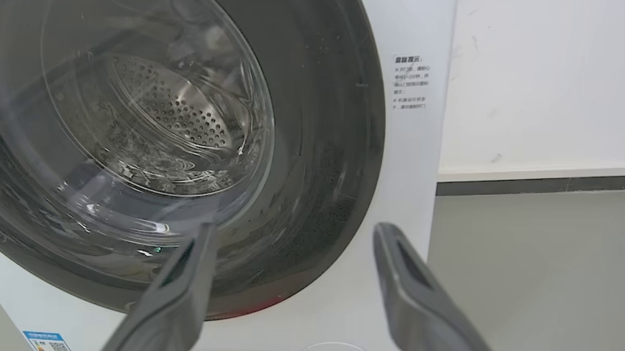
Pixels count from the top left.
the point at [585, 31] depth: 88.1 cm
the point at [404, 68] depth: 35.3 cm
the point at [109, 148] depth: 46.4 cm
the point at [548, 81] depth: 93.5 cm
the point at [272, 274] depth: 42.8 cm
